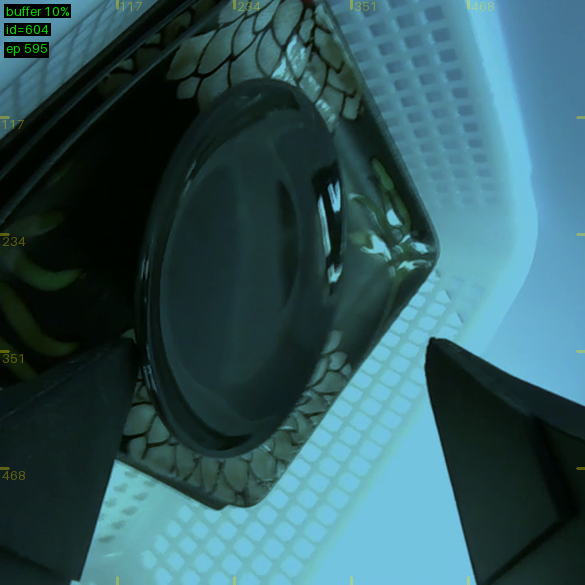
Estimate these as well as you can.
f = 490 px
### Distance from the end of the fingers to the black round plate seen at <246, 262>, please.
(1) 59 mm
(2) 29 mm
1

